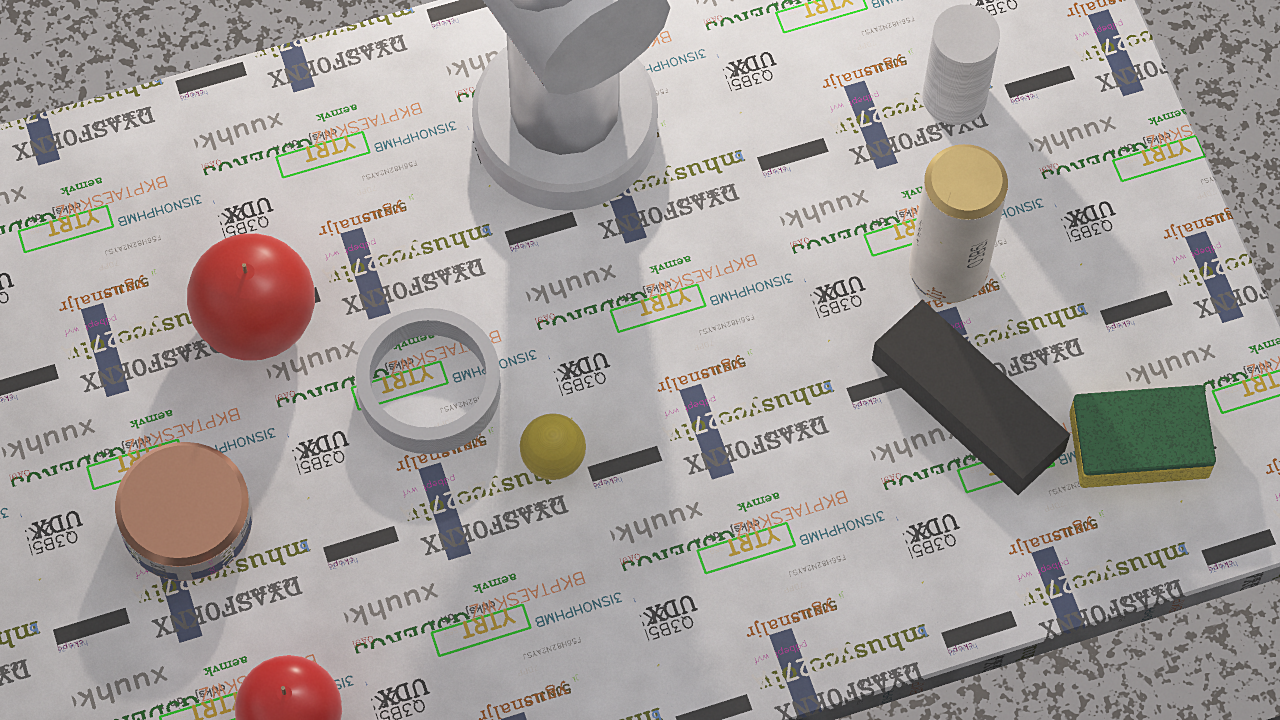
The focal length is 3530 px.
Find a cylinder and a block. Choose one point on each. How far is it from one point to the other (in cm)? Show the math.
Cylinder: pixel (960, 64), depth ~ 232.2 cm
Block: pixel (970, 397), depth ~ 228.6 cm
Gap in the image plane ~ 21.8 cm
Depth gap = 232.2 - 228.6 = 3.6 cm
Straight-line distance = sqrt(gap in the image plane**2 + depth gap**2) = sqrt(21.8**2 + 3.6**2) = 22.1 cm
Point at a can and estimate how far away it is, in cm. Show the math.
Location: (183, 511)
Edge pixels: (162, 446), (206, 576)
Size in the image = sqrt((206 - 162)**2 + (576 - 446)**2) = 137 px
Real size ~ 8.8 cm
Depth = focal length * real size / size in the image = 3530 * 8.8 / 137 = 226.7 cm
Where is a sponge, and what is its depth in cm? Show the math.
Location: (1142, 436)
Edge pixels: (1073, 441), (1211, 431)
Size in the image = sqrt((1211 - 1073)**2 + (441 - 431)**2) = 138 px
Real size ~ 8.9 cm
Depth = focal length * real size / size in the image = 3530 * 8.9 / 138 = 227.7 cm
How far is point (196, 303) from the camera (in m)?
2.27
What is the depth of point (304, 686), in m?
2.17
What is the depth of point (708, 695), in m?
2.23
